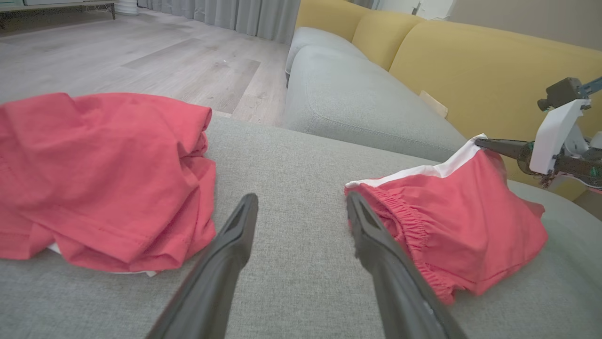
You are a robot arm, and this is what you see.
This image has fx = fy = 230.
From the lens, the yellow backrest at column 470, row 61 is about 32.9 inches away.
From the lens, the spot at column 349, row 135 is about 23.1 inches away.
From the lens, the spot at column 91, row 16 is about 79.7 inches away.
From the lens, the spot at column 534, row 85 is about 23.5 inches away.
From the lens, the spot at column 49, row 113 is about 6.3 inches away.
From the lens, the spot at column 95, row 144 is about 5.9 inches away.
